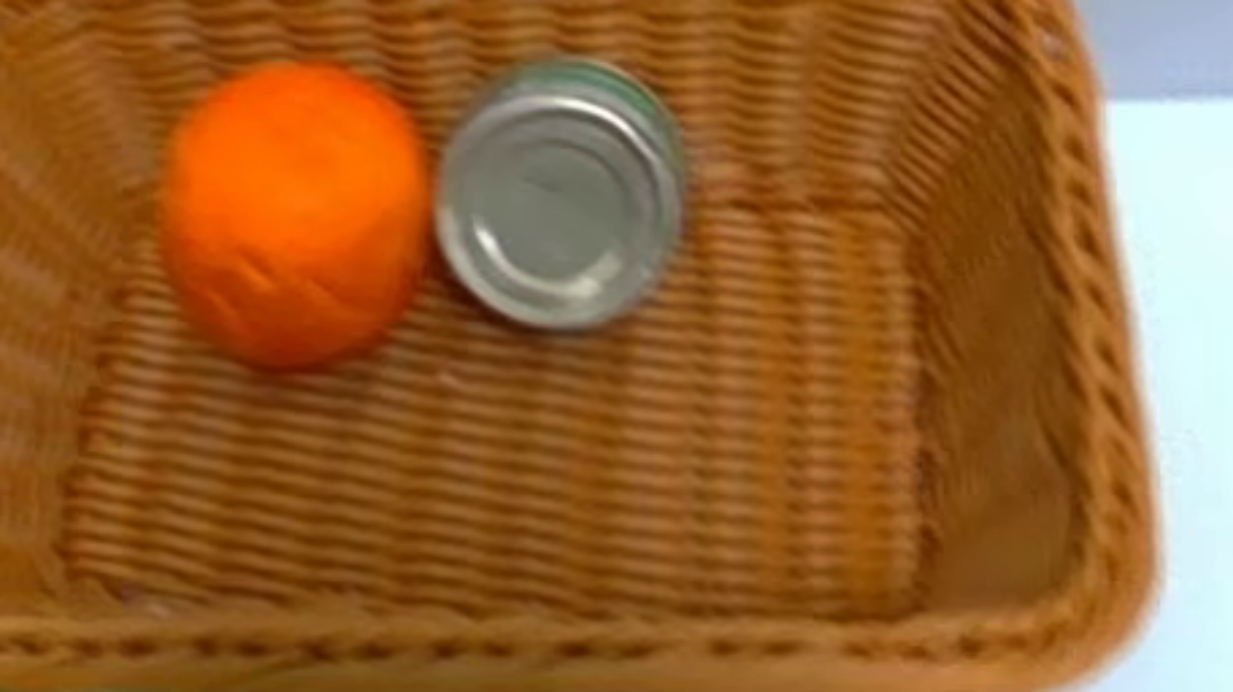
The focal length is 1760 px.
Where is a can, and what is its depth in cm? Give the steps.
Position in the image: (558, 187)
Opposite edges: (561, 58), (561, 328)
Apparent size = 328 - 58 = 270 px
True size ≈ 6.9 cm
Depth = focal length * true size / apparent size = 1760 * 6.9 / 270 = 45.0 cm
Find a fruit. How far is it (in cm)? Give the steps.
Position in the image: (293, 209)
Opposite edges: (296, 63), (296, 366)
Apparent size = 366 - 63 = 303 px
True size ≈ 7.8 cm
Depth = focal length * true size / apparent size = 1760 * 7.8 / 303 = 45.3 cm
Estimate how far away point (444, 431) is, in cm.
46.2
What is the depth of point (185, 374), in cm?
48.2
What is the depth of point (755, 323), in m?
0.468
